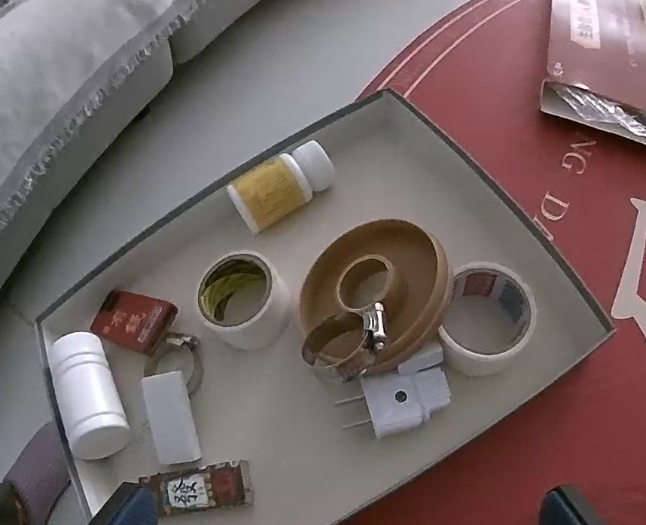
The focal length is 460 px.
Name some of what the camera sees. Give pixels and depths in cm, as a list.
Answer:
- tray [495, 199]: 25.1 cm

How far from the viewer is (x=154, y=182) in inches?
38.86

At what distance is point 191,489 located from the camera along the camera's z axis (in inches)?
8.60

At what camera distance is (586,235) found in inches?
10.23

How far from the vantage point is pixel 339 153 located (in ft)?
1.032

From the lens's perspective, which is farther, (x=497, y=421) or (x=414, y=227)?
(x=414, y=227)

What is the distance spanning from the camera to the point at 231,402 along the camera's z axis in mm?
248

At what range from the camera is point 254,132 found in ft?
3.282

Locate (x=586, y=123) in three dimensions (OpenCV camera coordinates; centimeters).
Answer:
(18.3, -10.8, 28.4)

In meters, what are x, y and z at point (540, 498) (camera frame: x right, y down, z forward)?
(0.111, 0.115, 0.194)

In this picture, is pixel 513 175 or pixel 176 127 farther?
pixel 176 127

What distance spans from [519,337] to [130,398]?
0.750ft

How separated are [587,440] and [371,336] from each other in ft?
0.431

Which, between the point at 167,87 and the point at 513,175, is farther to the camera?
the point at 167,87

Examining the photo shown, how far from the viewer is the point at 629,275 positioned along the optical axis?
24.2cm

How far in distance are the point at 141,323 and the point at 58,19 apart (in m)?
0.699

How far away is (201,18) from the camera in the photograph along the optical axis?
2.909 ft

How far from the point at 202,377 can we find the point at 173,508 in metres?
0.078
